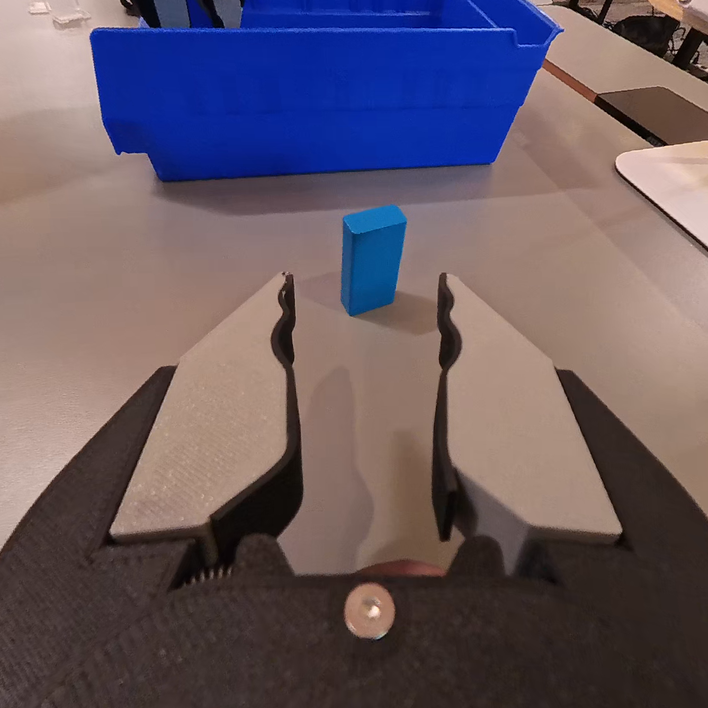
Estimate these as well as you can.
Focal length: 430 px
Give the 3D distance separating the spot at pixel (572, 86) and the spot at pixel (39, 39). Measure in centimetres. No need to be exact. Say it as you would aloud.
Fifty-eight centimetres.

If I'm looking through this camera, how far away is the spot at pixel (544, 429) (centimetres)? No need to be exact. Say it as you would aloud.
Eight centimetres.

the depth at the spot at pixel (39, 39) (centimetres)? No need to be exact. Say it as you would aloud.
Forty-four centimetres.

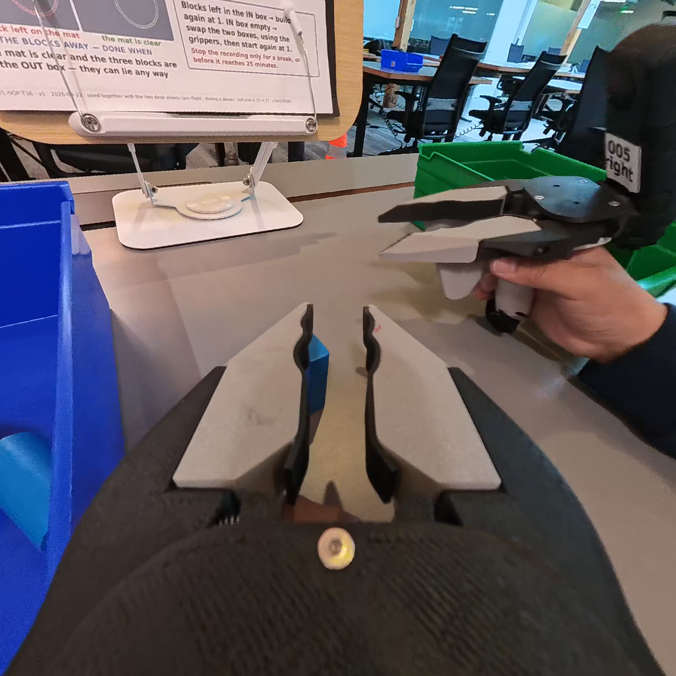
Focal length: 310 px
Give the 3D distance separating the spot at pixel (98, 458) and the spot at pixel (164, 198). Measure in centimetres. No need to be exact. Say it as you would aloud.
Forty-two centimetres.

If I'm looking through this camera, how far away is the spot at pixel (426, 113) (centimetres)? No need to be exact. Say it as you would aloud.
Two hundred fifty-five centimetres.

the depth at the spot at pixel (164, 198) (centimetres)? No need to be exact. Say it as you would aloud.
Forty-three centimetres.

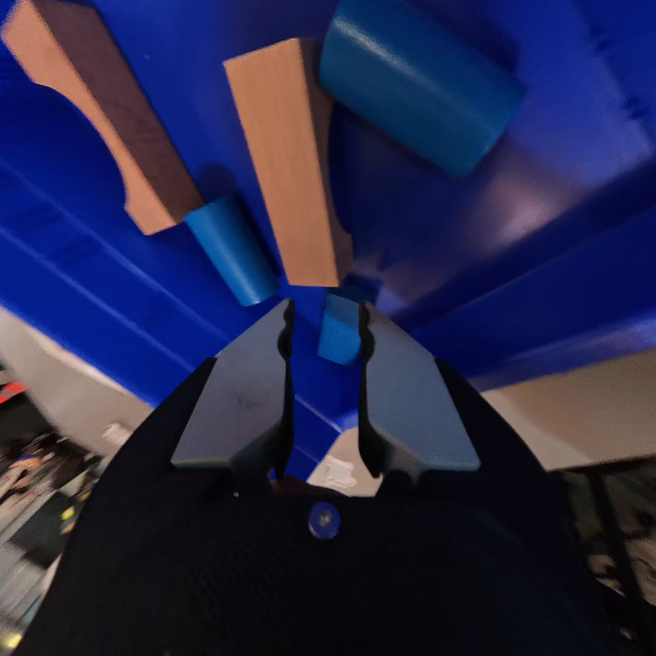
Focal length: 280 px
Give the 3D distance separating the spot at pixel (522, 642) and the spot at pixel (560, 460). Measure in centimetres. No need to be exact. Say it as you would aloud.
Twenty-four centimetres.

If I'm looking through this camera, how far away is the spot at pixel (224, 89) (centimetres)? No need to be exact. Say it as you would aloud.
Thirteen centimetres.

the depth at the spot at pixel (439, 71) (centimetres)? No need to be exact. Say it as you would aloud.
Eight centimetres.

